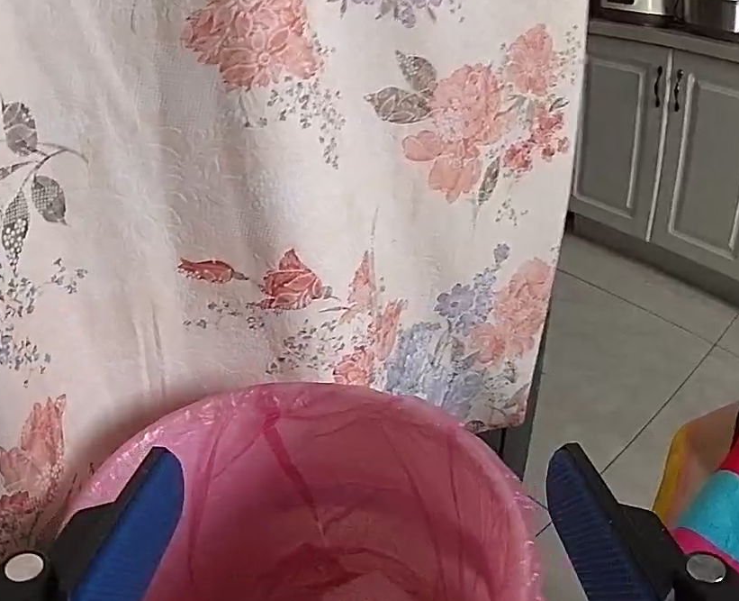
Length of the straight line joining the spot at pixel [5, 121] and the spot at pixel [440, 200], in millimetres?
322 mm.
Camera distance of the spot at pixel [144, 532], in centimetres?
9.4 cm.
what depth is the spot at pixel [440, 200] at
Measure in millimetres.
441 mm.
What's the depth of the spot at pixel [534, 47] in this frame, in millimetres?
436 mm.
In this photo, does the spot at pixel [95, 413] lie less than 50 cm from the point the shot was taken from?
Yes.
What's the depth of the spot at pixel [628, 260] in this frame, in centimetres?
179.5 cm.
